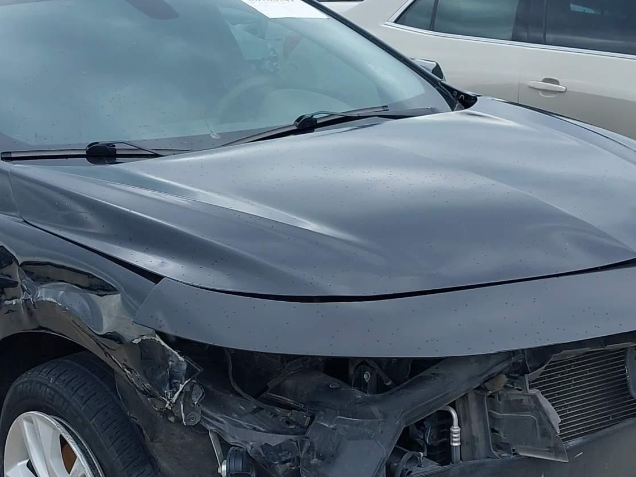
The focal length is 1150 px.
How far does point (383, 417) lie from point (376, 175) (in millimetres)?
808

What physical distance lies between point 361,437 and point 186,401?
38 centimetres

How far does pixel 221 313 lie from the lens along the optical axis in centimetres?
244

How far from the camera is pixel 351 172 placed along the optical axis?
3030mm

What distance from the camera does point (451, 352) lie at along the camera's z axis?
2.37m

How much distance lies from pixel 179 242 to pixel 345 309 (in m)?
0.44

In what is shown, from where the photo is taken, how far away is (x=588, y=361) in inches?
104

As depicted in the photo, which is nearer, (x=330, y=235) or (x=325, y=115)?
(x=330, y=235)

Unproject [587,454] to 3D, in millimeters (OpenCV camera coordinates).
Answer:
(603, 483, 2577)

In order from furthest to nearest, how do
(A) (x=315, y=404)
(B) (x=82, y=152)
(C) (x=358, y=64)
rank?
(C) (x=358, y=64)
(B) (x=82, y=152)
(A) (x=315, y=404)

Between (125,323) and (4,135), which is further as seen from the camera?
(4,135)

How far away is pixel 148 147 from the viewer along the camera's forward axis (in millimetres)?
3273

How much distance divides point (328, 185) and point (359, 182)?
87 millimetres

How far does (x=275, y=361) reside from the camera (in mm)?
2602

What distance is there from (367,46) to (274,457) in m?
2.29

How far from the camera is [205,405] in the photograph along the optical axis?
2472 mm

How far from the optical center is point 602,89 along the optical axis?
257 inches

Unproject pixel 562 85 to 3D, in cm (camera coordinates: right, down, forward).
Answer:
(139, -87, 672)

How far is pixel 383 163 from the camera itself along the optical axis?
312 centimetres

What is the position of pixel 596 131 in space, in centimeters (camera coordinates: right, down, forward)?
(87, -33, 370)

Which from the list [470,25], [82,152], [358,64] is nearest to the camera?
[82,152]

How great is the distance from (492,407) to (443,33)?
5.30m

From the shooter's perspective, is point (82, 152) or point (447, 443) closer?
point (447, 443)
